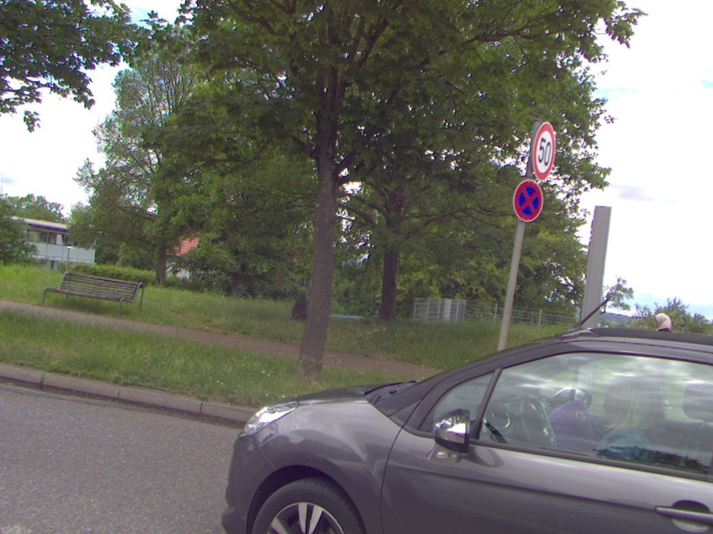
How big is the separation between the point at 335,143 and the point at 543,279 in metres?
43.5

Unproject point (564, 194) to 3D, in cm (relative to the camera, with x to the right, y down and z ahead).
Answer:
(542, -183, 1631)

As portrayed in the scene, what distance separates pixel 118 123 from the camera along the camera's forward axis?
47.4 m

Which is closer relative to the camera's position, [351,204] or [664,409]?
[664,409]

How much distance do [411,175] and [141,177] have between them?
145 ft

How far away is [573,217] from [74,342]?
1134cm

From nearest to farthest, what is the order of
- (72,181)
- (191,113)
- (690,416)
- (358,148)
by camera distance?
(690,416)
(358,148)
(191,113)
(72,181)

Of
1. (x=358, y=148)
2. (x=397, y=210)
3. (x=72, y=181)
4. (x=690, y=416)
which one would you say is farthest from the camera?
(x=72, y=181)

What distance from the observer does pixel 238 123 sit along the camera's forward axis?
916 centimetres

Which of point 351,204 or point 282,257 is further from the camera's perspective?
point 282,257

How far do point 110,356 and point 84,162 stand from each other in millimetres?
40367

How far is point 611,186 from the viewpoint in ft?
48.0

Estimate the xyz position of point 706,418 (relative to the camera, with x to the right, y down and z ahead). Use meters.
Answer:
(1.40, 0.58, 2.42)

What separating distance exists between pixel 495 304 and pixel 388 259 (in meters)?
29.2

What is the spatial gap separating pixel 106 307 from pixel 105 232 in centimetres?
3258

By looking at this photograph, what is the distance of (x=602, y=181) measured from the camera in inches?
570

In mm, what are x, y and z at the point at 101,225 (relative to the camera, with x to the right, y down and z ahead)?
(-17234, -2677, 45210)

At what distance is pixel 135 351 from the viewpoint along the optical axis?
9.41m

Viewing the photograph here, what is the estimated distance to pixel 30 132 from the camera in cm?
1400

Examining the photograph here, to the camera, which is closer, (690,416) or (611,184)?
(690,416)

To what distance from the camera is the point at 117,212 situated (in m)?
45.4

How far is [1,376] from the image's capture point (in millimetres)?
7585

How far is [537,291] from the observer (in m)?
47.9
